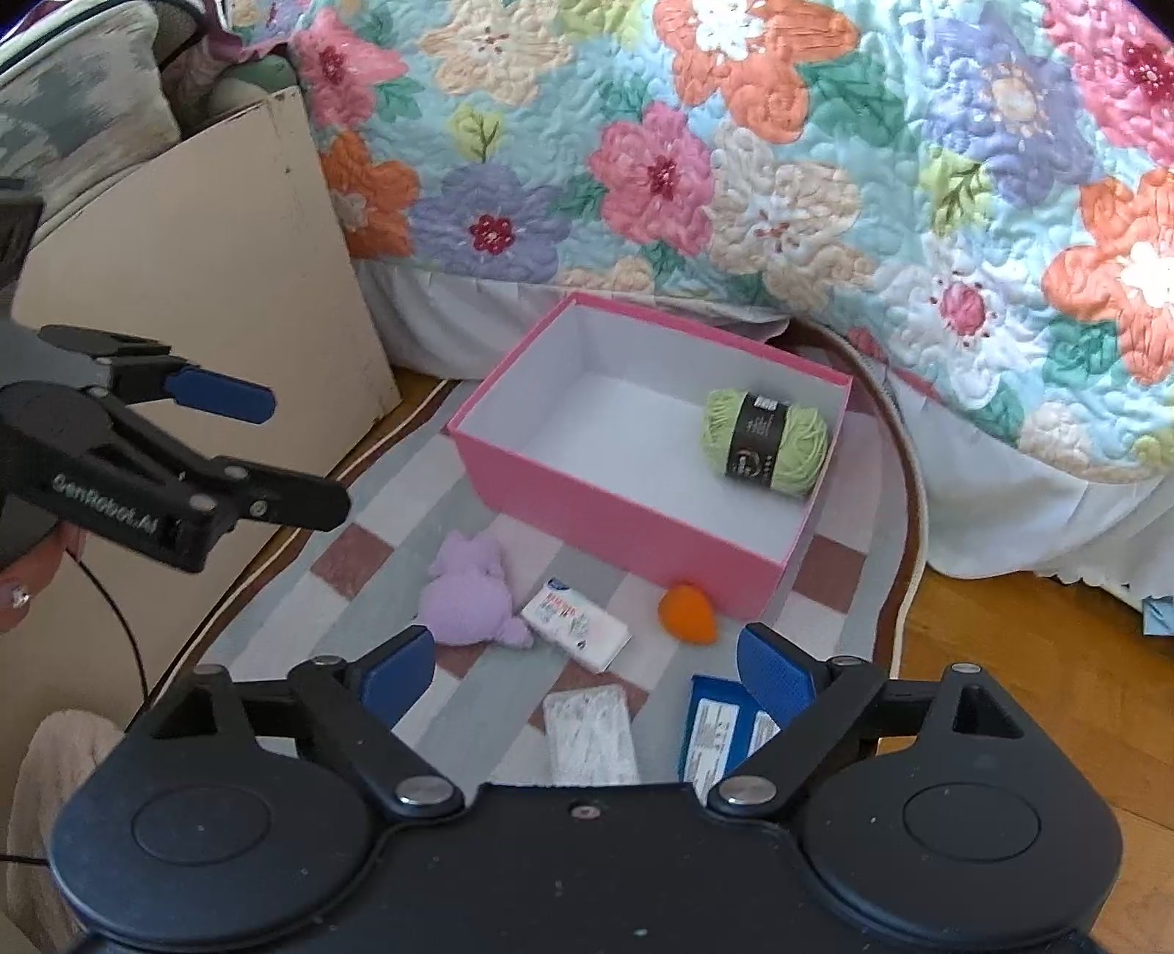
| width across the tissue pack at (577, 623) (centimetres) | 4.5 |
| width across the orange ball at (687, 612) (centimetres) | 4.5 |
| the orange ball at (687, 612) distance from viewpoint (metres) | 0.404 |
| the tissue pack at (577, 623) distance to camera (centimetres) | 41.5 |
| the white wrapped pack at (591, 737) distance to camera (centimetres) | 35.6 |
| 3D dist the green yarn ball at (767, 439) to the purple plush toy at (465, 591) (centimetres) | 27.9 |
